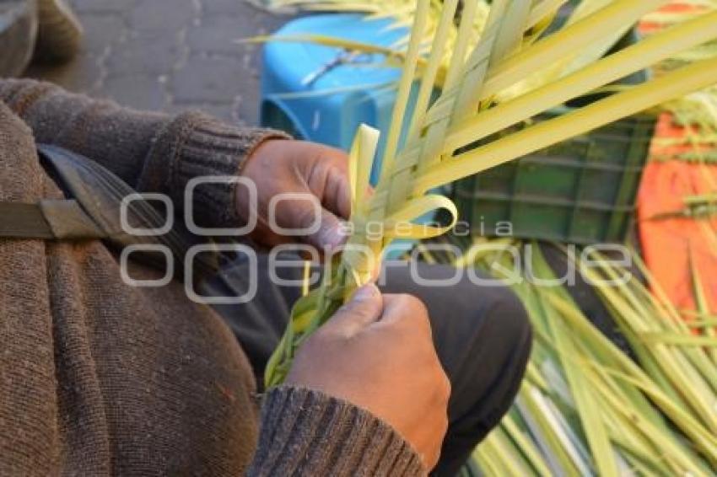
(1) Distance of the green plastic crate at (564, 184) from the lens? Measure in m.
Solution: around 2.31 m
